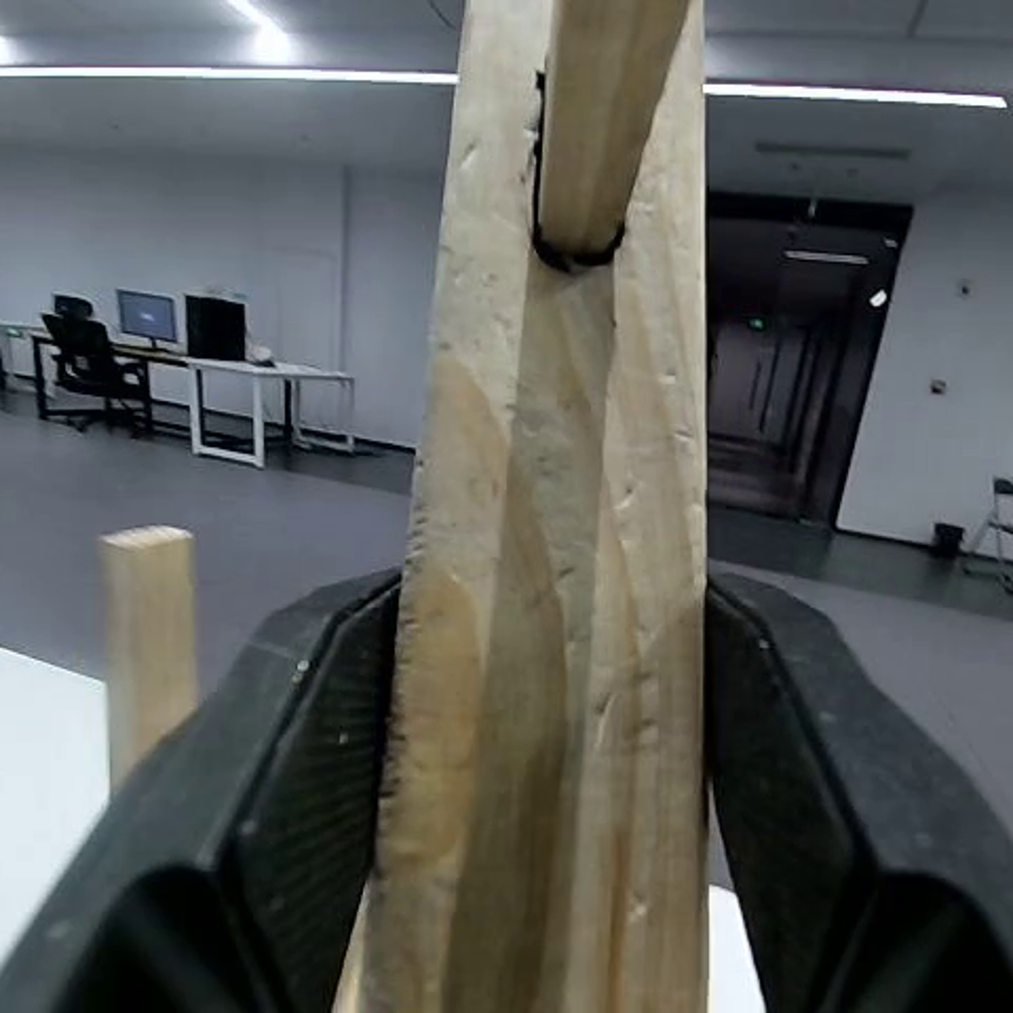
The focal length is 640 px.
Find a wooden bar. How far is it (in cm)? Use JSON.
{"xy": [610, 51], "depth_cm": 6.3}
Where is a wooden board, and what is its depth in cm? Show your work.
Location: (541, 876)
Edge pixels: (414, 506), (701, 506)
Apparent span = 701 - 414 = 287 px
Real span ≈ 3.9 cm
Distance from the camera = focal length · real span / apparent span = 640 · 3.9 / 287 = 8.7 cm
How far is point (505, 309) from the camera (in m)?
0.088
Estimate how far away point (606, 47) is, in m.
0.063
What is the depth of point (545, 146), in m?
0.079
